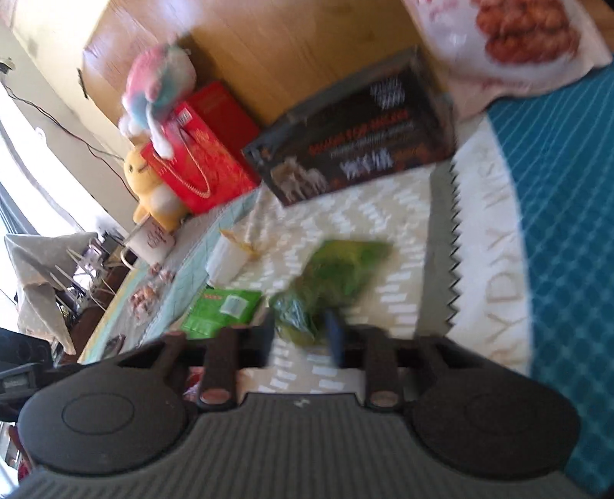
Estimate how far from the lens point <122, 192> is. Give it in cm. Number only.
76.7

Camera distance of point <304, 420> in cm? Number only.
4.9

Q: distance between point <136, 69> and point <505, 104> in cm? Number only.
48.5

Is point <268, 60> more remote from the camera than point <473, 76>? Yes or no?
yes

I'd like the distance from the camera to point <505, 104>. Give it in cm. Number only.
17.0

